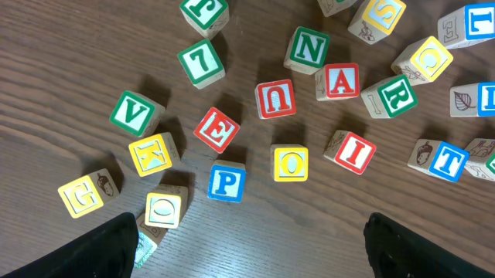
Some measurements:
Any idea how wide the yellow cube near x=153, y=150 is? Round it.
About 4 cm
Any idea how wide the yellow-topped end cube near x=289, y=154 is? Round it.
About 3 cm
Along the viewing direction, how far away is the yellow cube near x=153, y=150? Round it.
About 21 cm
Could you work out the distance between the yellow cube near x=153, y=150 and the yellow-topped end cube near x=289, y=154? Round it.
About 12 cm
